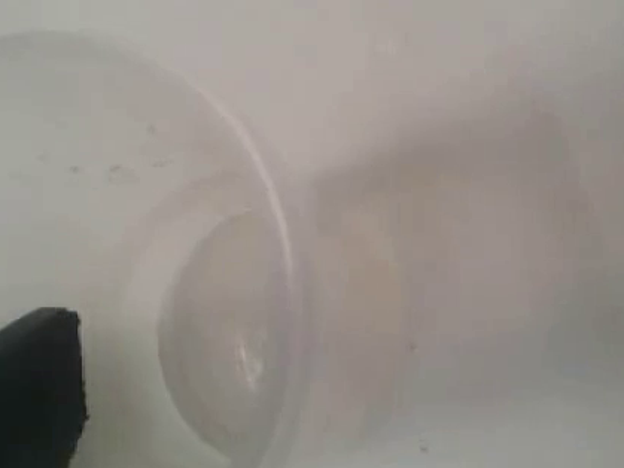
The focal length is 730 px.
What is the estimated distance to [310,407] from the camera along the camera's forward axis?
268 mm

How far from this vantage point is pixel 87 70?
30.8 centimetres

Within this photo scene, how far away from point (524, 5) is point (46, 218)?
0.20m

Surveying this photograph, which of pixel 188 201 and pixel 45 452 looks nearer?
pixel 45 452

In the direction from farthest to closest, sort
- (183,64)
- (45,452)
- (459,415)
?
(183,64)
(459,415)
(45,452)

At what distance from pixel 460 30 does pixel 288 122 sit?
0.08m

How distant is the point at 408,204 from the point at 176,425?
11.6cm

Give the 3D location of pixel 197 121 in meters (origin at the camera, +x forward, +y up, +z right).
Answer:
(0.296, 0.045, -0.046)

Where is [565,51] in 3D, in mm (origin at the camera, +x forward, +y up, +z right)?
(250, 64, 90)

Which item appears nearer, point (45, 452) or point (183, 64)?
point (45, 452)

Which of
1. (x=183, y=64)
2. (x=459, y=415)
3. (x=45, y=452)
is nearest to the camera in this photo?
(x=45, y=452)

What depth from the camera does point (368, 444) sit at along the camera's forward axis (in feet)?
0.85

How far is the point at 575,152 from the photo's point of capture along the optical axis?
243mm

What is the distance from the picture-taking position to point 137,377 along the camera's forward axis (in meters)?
0.28

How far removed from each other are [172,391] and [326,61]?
13.7cm

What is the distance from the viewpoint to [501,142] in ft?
0.84

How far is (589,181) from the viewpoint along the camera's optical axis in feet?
0.79

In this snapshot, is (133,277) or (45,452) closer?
(45,452)

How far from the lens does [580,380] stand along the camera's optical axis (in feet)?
0.77

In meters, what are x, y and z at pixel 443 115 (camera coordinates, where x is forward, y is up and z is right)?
(0.266, 0.044, 0.049)

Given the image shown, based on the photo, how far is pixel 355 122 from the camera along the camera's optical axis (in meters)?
0.28

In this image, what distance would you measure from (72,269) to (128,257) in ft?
0.07

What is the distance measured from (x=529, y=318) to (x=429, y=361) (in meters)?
0.04
